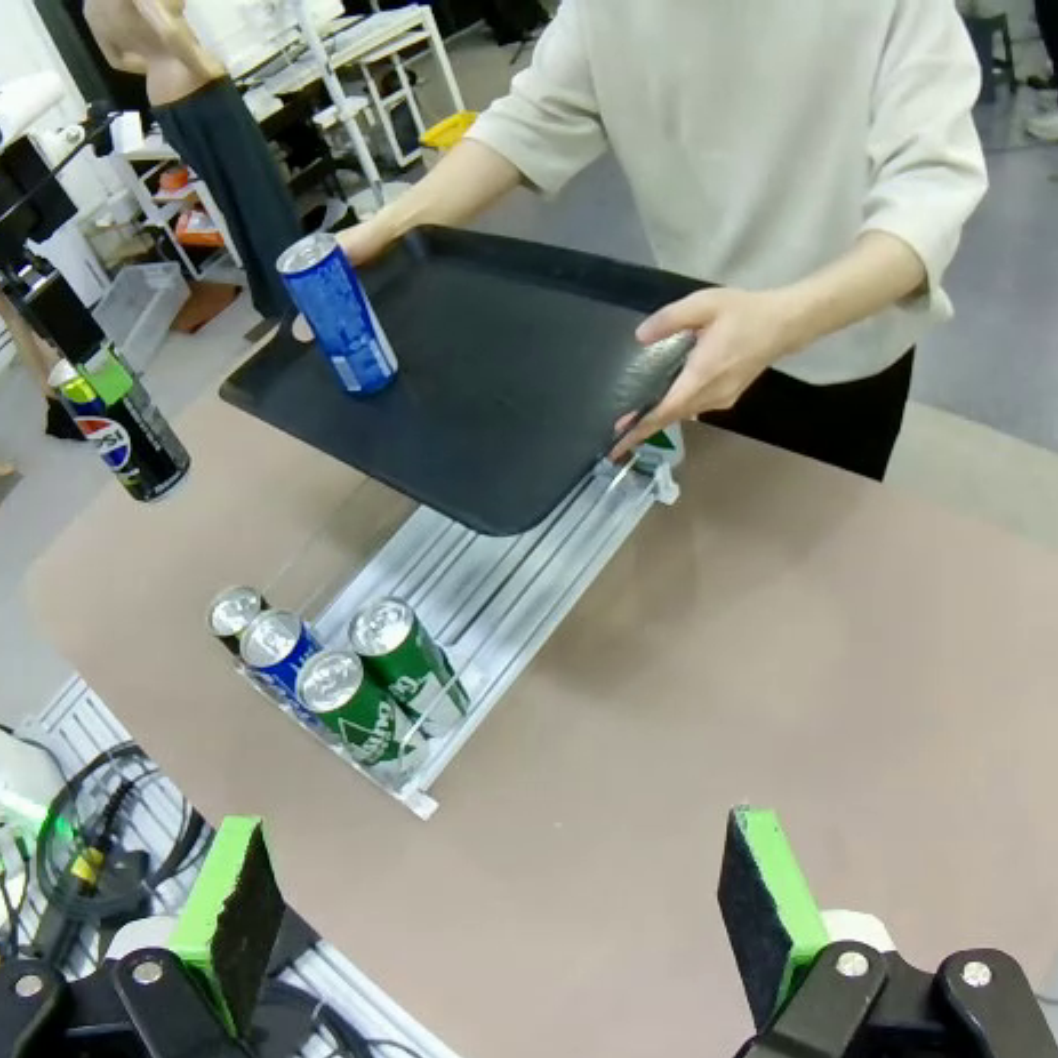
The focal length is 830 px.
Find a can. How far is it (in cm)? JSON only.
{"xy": [321, 279], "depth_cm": 60.8}
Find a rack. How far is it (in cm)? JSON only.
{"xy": [487, 595], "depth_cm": 75.1}
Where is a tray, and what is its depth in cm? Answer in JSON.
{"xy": [524, 364], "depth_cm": 65.9}
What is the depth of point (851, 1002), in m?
0.079
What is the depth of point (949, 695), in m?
0.572
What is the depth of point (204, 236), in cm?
300.9
